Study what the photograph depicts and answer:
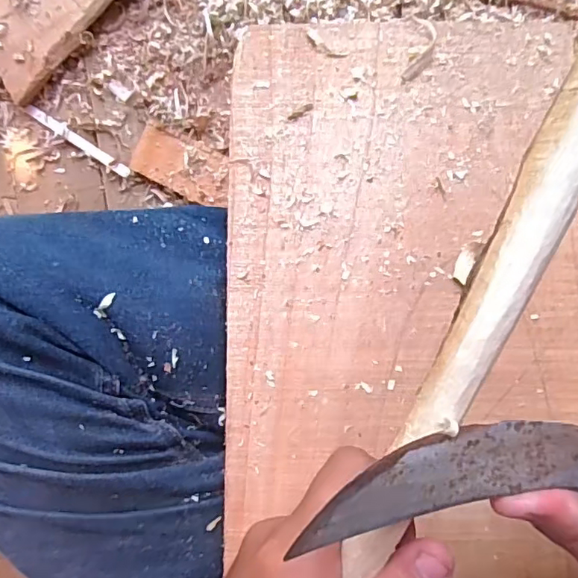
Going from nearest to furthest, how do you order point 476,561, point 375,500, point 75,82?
point 375,500 < point 476,561 < point 75,82

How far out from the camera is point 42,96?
465 mm

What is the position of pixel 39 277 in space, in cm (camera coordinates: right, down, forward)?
(-12.0, -0.5, 24.9)

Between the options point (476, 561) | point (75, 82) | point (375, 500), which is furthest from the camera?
point (75, 82)

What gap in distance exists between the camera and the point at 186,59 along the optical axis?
46.0 centimetres

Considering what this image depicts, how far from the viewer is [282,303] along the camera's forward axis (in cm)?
28.3

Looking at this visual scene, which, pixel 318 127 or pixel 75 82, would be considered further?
pixel 75 82

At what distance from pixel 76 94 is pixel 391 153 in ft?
1.010

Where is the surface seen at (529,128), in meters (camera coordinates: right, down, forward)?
(0.134, -0.089, 0.311)

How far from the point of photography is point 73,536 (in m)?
0.270

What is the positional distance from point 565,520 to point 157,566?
22.0cm

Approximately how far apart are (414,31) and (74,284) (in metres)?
0.236

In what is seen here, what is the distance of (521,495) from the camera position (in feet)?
0.523

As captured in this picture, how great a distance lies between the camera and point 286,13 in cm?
44.8

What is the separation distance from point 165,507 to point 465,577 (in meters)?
0.158

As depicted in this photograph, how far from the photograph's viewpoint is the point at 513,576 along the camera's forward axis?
0.266 meters

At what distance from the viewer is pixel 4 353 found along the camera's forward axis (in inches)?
9.42

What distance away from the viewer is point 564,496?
0.160m

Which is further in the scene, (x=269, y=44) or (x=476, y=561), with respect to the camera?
(x=269, y=44)

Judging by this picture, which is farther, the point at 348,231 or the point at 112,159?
the point at 112,159

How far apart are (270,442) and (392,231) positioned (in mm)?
131

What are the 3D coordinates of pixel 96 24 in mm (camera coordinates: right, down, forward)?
(-165, -225, 454)
